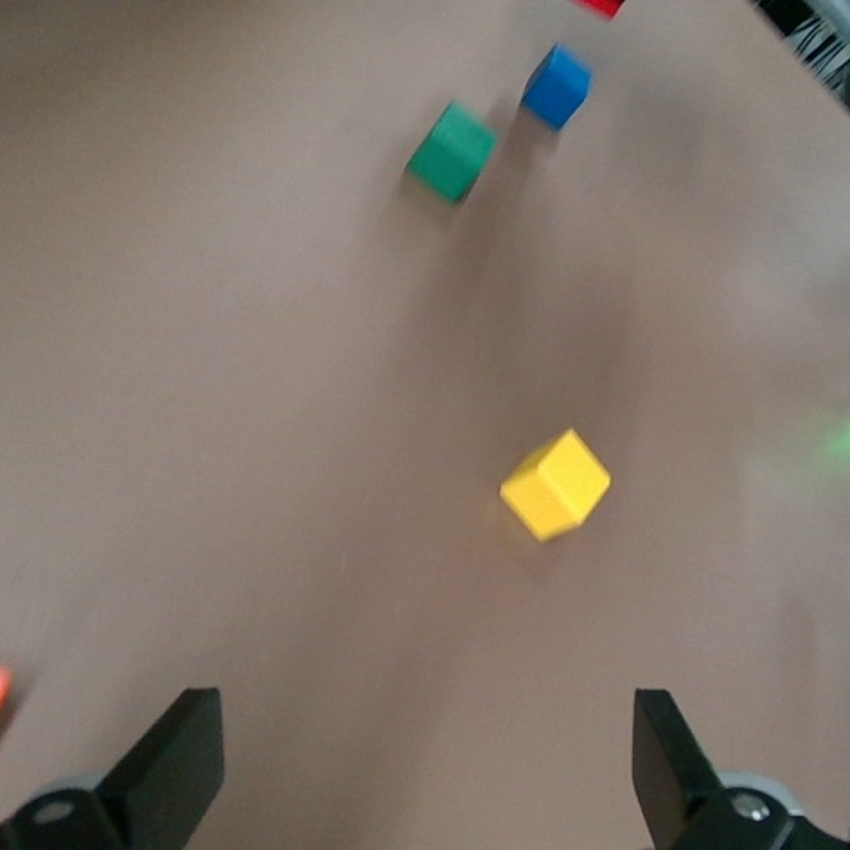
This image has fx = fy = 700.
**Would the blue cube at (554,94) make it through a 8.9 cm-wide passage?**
Yes

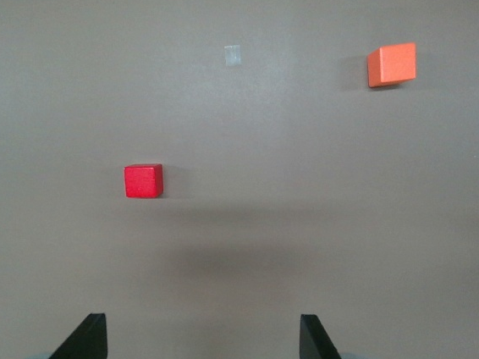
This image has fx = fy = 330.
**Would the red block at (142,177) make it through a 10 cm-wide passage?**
Yes

